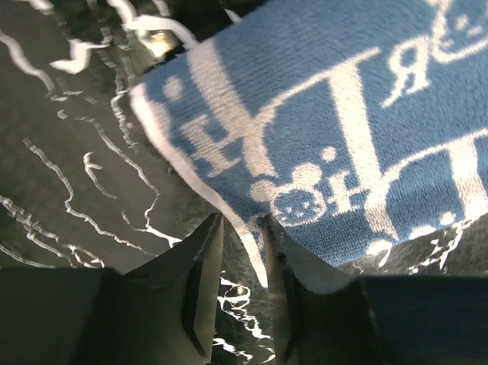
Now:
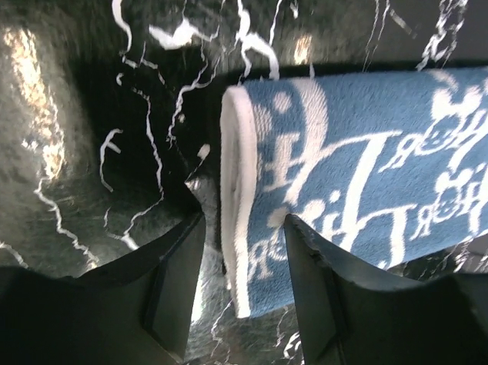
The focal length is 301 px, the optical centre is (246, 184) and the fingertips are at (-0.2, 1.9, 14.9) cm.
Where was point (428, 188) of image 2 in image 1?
out of view
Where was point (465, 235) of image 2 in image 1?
out of view
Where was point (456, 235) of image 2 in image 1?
out of view
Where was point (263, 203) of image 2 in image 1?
[224, 185]
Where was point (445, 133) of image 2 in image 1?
[485, 11]
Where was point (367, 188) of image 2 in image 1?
[379, 131]
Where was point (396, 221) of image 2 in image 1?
[457, 158]
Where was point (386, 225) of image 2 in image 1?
[437, 167]
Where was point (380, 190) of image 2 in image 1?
[407, 127]
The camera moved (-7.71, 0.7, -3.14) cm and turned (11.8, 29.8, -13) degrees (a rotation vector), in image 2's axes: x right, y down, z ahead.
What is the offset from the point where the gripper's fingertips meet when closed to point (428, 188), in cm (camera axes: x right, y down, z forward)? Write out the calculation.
In image 1: out of view, so can't triangulate
Depth ~ 17.9 cm
Right of the camera = (x - centre x) * depth / focal length = (428 - 246) * 17.9 / 301 = 10.8 cm
Down from the camera = (y - centre y) * depth / focal length = (188 - 184) * 17.9 / 301 = 0.2 cm
Offset = (right, down, depth) - fingertips = (10.8, 0.2, 17.9) - (-0.2, 1.9, 14.9) = (11.0, -1.7, 3.0) cm
Is that point where the fingertips would close? no
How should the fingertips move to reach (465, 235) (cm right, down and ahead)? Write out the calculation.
In image 1: out of view, so can't triangulate
Depth ~ 21.0 cm
Right of the camera ~ 15.5 cm
Down from the camera ~ 3.6 cm
Offset = (right, down, depth) - fingertips = (15.5, 3.6, 21.0) - (-0.2, 1.9, 14.9) = (15.7, 1.7, 6.1) cm
Is that point where the fingertips would close? no
